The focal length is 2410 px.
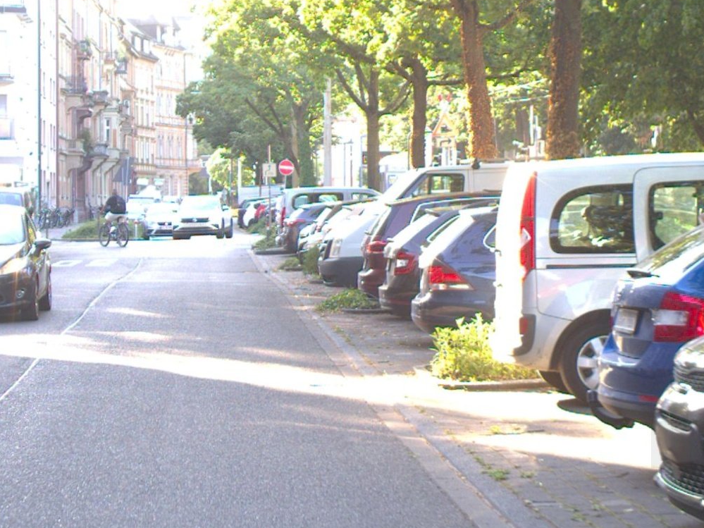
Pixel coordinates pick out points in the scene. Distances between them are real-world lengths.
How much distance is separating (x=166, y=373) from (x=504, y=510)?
9514 mm

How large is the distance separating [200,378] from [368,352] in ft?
13.4

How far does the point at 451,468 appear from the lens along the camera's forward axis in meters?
14.0

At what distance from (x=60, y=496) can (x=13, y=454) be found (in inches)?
89.4

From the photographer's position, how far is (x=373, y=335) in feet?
89.9

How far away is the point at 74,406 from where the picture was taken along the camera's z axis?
17.8 meters

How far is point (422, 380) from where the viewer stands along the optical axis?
20791mm

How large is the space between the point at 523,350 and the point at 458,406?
26.5 inches

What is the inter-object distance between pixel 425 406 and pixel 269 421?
1794 millimetres

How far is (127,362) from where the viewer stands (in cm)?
2249

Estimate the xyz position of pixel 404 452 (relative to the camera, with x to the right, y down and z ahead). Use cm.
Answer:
(32, 116, 1502)

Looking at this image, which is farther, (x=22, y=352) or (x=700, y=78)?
(x=700, y=78)

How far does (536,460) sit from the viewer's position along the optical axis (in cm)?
1424

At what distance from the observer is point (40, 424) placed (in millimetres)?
16494

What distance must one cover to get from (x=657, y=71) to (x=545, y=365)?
35.9 meters

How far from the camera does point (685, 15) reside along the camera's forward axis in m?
47.0

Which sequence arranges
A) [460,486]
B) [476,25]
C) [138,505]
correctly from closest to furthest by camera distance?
[138,505]
[460,486]
[476,25]

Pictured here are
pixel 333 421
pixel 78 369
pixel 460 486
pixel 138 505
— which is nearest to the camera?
pixel 138 505

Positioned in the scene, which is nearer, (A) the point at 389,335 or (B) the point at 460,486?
(B) the point at 460,486

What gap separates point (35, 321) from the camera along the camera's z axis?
29.3 meters

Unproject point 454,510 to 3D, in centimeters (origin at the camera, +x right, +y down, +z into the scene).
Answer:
(51, 121, 1206)

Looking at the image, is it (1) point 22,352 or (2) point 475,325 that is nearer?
(2) point 475,325

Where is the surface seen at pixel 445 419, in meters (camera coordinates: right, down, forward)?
(0.66, 1.09, 17.07)
